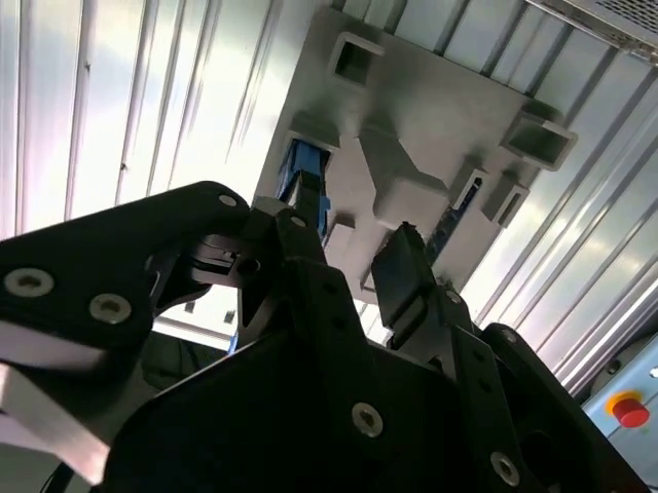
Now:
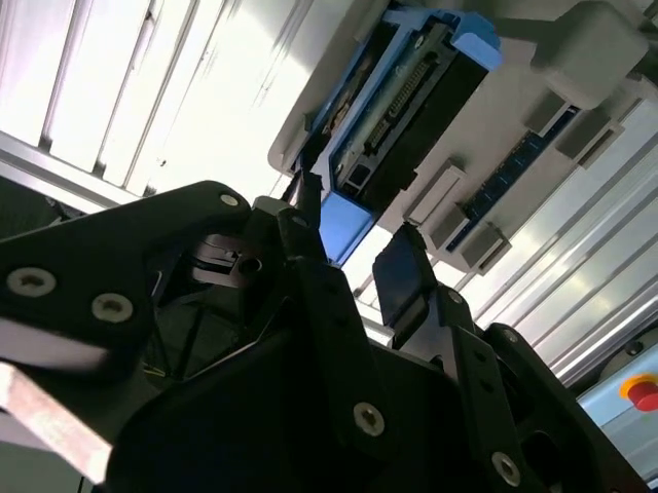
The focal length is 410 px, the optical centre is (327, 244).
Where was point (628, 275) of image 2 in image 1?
[590, 301]
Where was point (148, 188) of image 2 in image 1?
hidden
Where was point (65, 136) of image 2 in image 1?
hidden
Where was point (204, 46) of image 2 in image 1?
[167, 182]
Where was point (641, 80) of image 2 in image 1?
[523, 157]
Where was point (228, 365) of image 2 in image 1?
on the gripper
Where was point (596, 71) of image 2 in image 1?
[413, 216]
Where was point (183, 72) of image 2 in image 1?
hidden
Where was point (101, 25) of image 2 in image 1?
[88, 181]
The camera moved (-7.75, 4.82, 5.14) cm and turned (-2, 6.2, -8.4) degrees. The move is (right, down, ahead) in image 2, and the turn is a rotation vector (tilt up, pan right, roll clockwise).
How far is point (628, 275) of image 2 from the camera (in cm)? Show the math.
In image 1: (590, 301)
Lens distortion: small
Without the rotation = (590, 301) rotated by (2, -6.2, 8.4) degrees = (521, 316)
Shift in x = 521 - 628 = -107 px
Pixels from centre = 521 - 327 = 194 px
Depth = (focal length × move right - pixels from centre × move ahead) / shift = (410 × (-7.75) - 194 × 5.14) / (-107) = (-3177.5 - 997.16) / (-107) = -4174.66 / (-107) = 39.0 cm
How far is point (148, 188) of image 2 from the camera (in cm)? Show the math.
In image 1: hidden, so can't triangulate
Depth ≈ 32.7 cm
